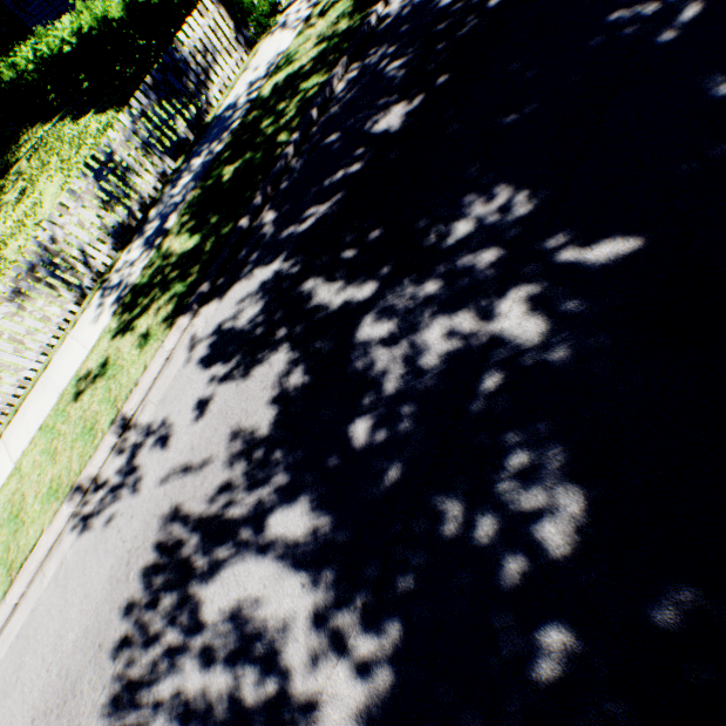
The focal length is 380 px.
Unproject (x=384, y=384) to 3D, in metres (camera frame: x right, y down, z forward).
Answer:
(0.21, 0.21, 3.81)

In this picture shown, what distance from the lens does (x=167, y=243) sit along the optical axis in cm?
687

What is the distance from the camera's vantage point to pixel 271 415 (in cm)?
432

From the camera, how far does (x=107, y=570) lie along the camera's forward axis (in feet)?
15.1

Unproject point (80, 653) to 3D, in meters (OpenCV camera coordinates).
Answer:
(-3.24, 3.34, 4.29)

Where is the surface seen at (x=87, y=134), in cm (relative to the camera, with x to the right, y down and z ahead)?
(-949, -787, 1273)

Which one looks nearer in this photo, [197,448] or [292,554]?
[292,554]

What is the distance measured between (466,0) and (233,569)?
8.30 metres

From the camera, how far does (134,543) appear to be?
456 centimetres

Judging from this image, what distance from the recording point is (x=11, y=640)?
4.92m

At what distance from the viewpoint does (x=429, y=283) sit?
158 inches

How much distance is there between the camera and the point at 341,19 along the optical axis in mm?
7057

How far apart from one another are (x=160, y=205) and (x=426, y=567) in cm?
819

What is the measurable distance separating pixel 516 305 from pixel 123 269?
734 cm

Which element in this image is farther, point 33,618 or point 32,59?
point 32,59

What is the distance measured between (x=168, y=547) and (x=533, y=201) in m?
5.48

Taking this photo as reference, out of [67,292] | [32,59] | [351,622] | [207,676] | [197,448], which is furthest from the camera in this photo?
[32,59]

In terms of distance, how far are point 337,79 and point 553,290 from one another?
5619mm

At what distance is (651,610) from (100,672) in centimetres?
527

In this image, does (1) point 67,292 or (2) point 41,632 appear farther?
(1) point 67,292

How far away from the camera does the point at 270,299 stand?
5117 mm

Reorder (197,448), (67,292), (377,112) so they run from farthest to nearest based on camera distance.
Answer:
(67,292)
(377,112)
(197,448)

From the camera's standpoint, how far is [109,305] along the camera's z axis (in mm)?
6997
